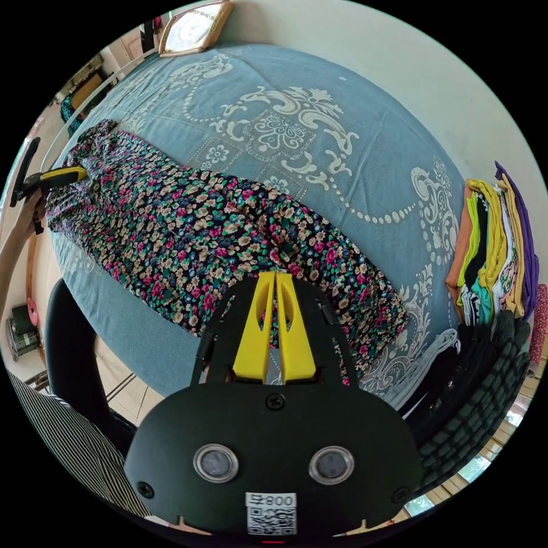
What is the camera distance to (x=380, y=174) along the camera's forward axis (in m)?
0.190

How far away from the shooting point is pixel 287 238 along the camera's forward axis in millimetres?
168

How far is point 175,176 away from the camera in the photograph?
15.1 centimetres

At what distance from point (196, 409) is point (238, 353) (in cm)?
3.0

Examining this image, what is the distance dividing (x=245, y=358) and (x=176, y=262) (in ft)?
0.509

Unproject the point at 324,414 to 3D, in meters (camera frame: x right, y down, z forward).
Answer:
(0.016, 0.044, 0.040)

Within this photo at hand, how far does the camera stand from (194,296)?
169 millimetres

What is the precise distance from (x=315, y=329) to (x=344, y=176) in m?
0.213

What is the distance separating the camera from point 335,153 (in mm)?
182

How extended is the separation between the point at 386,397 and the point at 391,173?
1.309 ft

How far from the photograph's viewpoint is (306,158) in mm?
179

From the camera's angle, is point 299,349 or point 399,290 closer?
point 299,349

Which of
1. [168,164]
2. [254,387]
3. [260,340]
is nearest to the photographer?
[254,387]

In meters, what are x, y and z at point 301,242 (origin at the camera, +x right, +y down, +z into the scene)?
(0.027, -0.040, 0.169)

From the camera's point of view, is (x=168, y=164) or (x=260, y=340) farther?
(x=168, y=164)

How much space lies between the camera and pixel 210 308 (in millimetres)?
172

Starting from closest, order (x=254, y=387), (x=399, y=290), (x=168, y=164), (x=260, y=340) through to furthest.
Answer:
(x=254, y=387) → (x=260, y=340) → (x=168, y=164) → (x=399, y=290)

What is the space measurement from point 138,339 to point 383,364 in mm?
370

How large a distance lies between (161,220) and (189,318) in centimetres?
11.7

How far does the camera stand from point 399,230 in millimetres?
196

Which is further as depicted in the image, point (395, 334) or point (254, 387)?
point (395, 334)

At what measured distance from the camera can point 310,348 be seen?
68mm

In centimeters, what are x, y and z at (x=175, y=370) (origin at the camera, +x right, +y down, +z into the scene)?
(-13.4, 12.1, 16.9)
